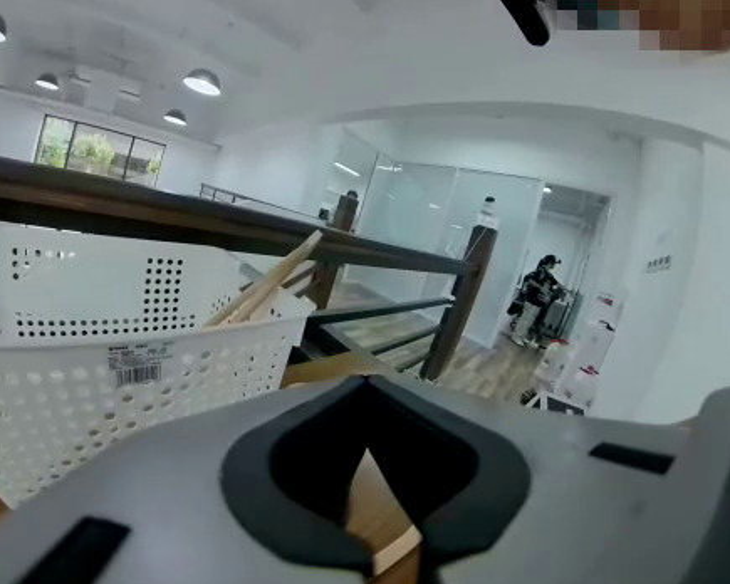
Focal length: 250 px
<question>How much distance separates the camera from the spot at (239, 57) (feet)? Format: JSON</question>
<answer>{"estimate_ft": 9.9}</answer>
<question>checking depth order, the spot at (455, 170) or the spot at (445, 66) nearer the camera? Format: JSON</question>
<answer>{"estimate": "spot at (445, 66)"}</answer>
<question>Find the depth of the spot at (509, 282). (in feet) Format: JSON</question>
<answer>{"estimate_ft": 10.3}</answer>
<question>Find the real distance, not the image one, between the spot at (358, 249) and the spot at (455, 170). (in feet) Format: JSON</question>
<answer>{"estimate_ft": 11.8}</answer>
